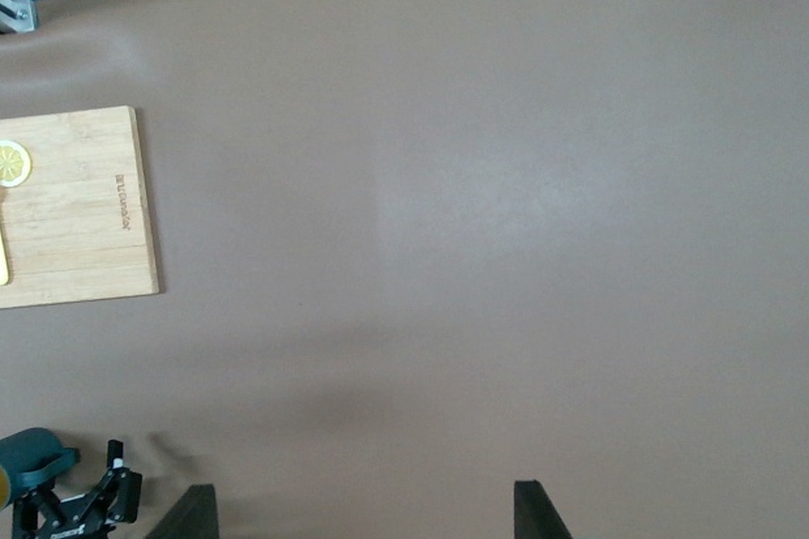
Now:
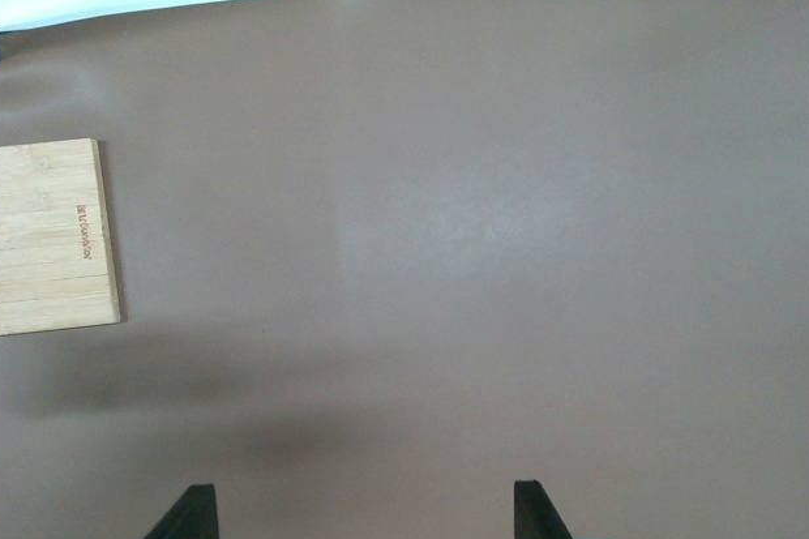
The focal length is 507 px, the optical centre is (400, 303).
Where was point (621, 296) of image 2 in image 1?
[676, 274]
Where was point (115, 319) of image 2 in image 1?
[153, 290]
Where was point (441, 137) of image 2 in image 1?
[487, 103]
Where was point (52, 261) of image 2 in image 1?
[92, 231]
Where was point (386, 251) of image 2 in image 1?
[427, 223]
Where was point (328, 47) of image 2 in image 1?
[369, 7]
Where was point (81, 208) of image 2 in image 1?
[119, 177]
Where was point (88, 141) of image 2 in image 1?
[125, 109]
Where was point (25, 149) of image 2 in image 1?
[64, 117]
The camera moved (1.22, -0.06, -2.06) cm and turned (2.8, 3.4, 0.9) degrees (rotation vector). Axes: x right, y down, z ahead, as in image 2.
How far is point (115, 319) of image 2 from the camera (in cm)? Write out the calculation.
Match in image 1: (153, 290)
Lens distortion: small
With the camera's turn undone = (153, 290) rotated by (-2.8, -3.4, -0.9) degrees = (115, 319)
Parallax in x = 115 − 115 = 0 px, too small to triangulate
Estimated depth ≈ 65.1 cm
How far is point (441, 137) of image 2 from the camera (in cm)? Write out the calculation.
Match in image 1: (487, 103)
Lens distortion: small
With the camera's turn undone = (487, 103) rotated by (-2.8, -3.4, -0.9) degrees = (452, 132)
Parallax in x = 452 − 441 = 11 px
Pixels from centre = 452 − 400 = 52 px
Depth = (focal length × move right − pixels from centre × move ahead) / parallax = (507 × 1.22 − 52 × (-2.06)) / 11 = (618.54 − (-107.12)) / 11 = 725.66 / 11 = 66.0 cm
